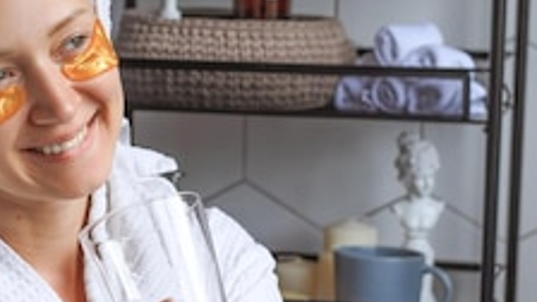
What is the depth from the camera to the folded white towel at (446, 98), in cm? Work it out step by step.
Opposite edges: (408, 99), (487, 98)
Physical size across the view ≈ 10.1 cm
Size in pixels = √((487 − 408)² + (99 − 98)²) = 79 px
Focal length ≈ 1980 px
Distance = focal length × physical size ÷ size in pixels = 1980 × 10.1 ÷ 79 = 253.1 cm
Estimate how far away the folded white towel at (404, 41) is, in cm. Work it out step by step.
Opposite edges: (373, 46), (443, 42)
Physical size across the view ≈ 9.3 cm
Size in pixels = √((443 − 373)² + (46 − 42)²) = 70 px
Distance = focal length × physical size ÷ size in pixels = 1980 × 9.3 ÷ 70 = 263.1 cm
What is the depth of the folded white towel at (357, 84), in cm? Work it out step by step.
Opposite edges: (361, 51), (363, 116)
Physical size across the view ≈ 8.6 cm
Size in pixels = √((363 − 361)² + (116 − 51)²) = 65 px
Distance = focal length × physical size ÷ size in pixels = 1980 × 8.6 ÷ 65 = 262.0 cm
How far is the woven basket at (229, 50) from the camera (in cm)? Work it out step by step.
Opposite edges: (117, 50), (354, 58)
Physical size across the view ≈ 30.9 cm
Size in pixels = √((354 − 117)² + (58 − 50)²) = 237 px
Distance = focal length × physical size ÷ size in pixels = 1980 × 30.9 ÷ 237 = 258.2 cm
